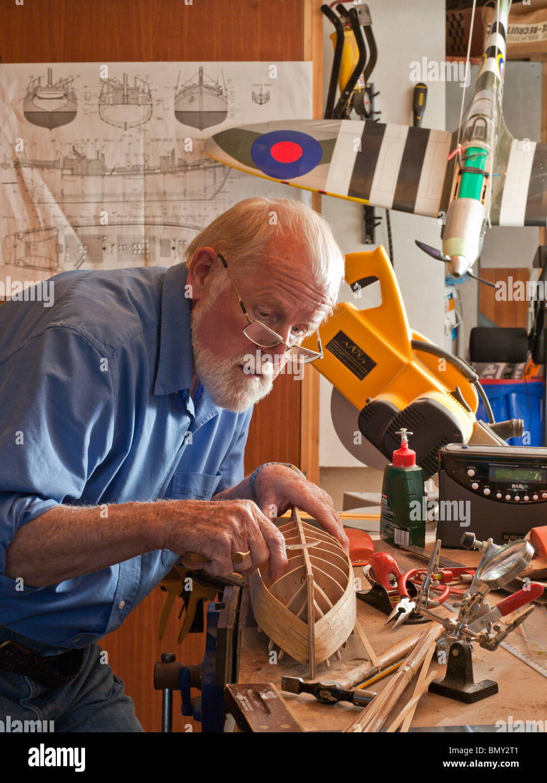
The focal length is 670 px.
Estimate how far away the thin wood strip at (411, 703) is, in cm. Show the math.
Edge pixels: (436, 671), (391, 732)
Real size ≈ 9.8 cm
Size in pixels = √((436 - 391)² + (732 - 671)²) = 76 px
Distance from the camera = focal length · real size / size in pixels = 670 · 9.8 / 76 = 86.4 cm
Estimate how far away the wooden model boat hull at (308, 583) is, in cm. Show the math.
Edge pixels: (255, 570), (341, 647)
Real size ≈ 18.4 cm
Size in pixels = √((341 - 255)² + (647 - 570)²) = 115 px
Distance from the camera = focal length · real size / size in pixels = 670 · 18.4 / 115 = 107.2 cm
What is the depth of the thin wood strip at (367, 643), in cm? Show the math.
Edge pixels: (355, 621), (377, 667)
Real size ≈ 7.9 cm
Size in pixels = √((377 - 355)² + (667 - 621)²) = 51 px
Distance from the camera = focal length · real size / size in pixels = 670 · 7.9 / 51 = 103.8 cm
